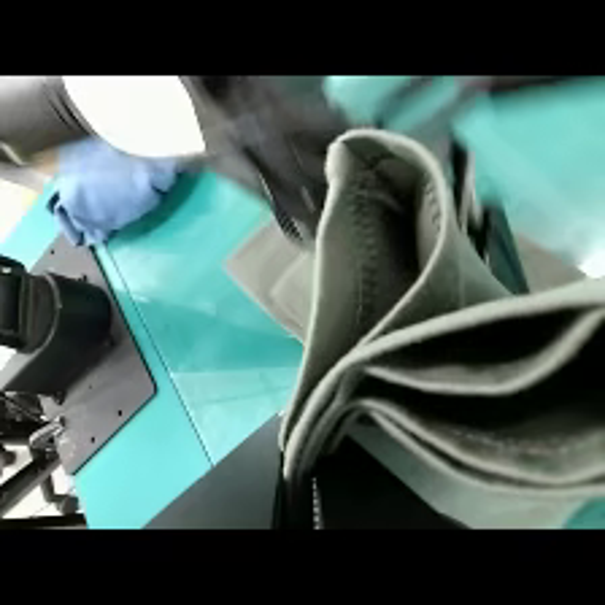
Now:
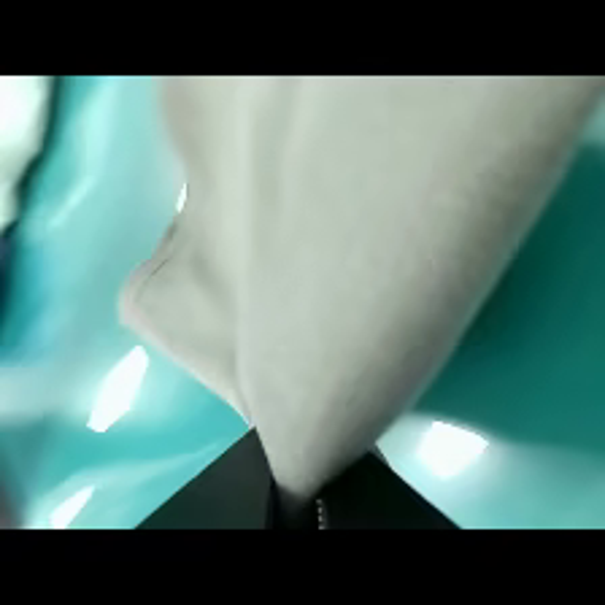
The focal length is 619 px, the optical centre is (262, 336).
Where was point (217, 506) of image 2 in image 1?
on the gripper
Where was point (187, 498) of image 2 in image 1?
on the gripper
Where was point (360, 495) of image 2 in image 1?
on the gripper
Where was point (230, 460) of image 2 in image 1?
on the gripper
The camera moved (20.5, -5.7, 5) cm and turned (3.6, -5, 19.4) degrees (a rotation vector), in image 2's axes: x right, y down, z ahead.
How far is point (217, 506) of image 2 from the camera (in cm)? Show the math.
Match in image 1: it moves with the camera, so can't triangulate
Depth ≈ 11.1 cm
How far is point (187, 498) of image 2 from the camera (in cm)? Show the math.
Match in image 1: it moves with the camera, so can't triangulate
Depth ≈ 11.5 cm
